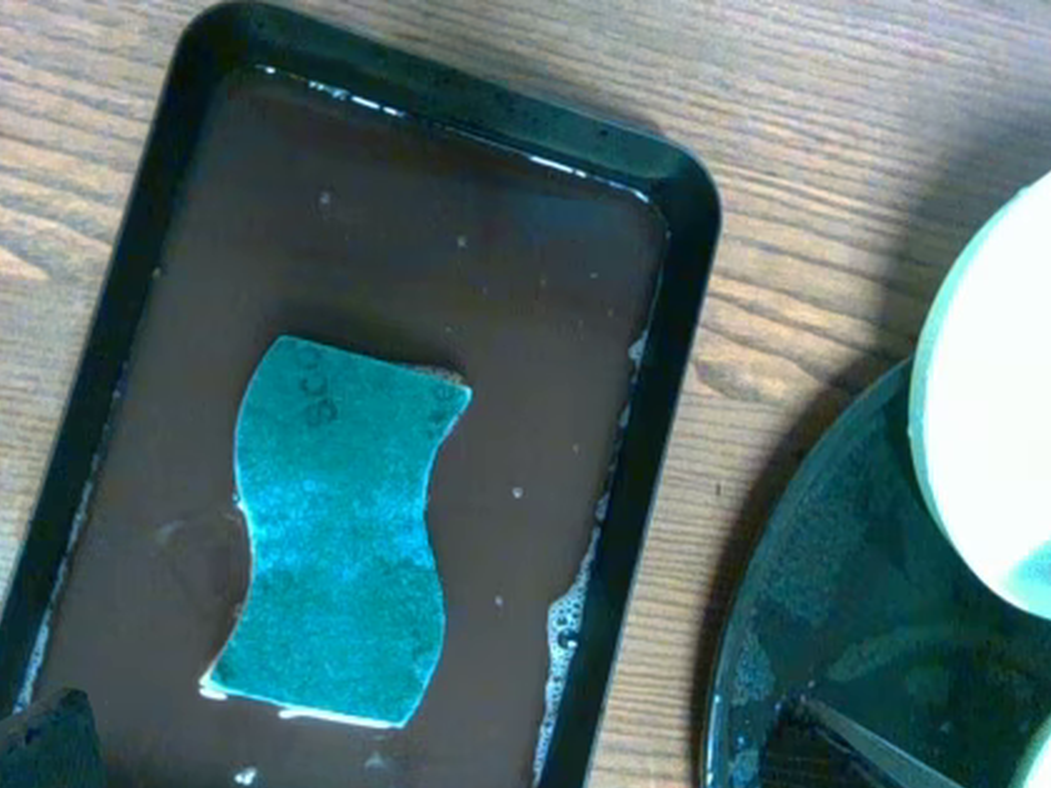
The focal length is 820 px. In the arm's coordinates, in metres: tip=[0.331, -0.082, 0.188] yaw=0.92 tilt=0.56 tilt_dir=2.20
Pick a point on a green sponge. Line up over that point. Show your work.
Green sponge: at (341, 541)
Spot straight below the gripper: (330, 591)
Offset right in the picture ~ 0.004 m
Offset up in the picture ~ 0.017 m
Picture right, in the arm's axes = (cos(yaw), sin(yaw)) = (cos(0.92), sin(0.92)) = (0.606, 0.796)
Picture up, in the arm's axes = (-sin(yaw), cos(yaw)) = (-0.796, 0.606)
Move = offset right * picture right + offset up * picture up = 0.004 * (0.606, 0.796) + 0.017 * (-0.796, 0.606) = (-0.011, 0.013) m
Target = tip + move = (0.331, -0.082) + (-0.011, 0.013) = (0.320, -0.069) m
Length of the move = sqrt((-0.011)**2 + 0.013**2) = 0.017 m
Lined up to begin with (within 0.02 m)? 0.017 < 0.02, so yes
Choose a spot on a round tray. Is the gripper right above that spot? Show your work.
Round tray: at (829, 576)
Spot straight below the gripper: (330, 591)
Offset right in the picture ~ 0.189 m
Offset up in the picture ~ 0.004 m
Picture right, in the arm's axes = (cos(yaw), sin(yaw)) = (cos(0.92), sin(0.92)) = (0.606, 0.796)
Picture up, in the arm's axes = (-sin(yaw), cos(yaw)) = (-0.796, 0.606)
Move = offset right * picture right + offset up * picture up = 0.189 * (0.606, 0.796) + 0.004 * (-0.796, 0.606) = (0.111, 0.153) m
Target = tip + move = (0.331, -0.082) + (0.111, 0.153) = (0.442, 0.071) m
Length of the move = sqrt(0.111**2 + 0.153**2) = 0.189 m
Lined up (within 0.02 m)? 0.189 >= 0.02, so no
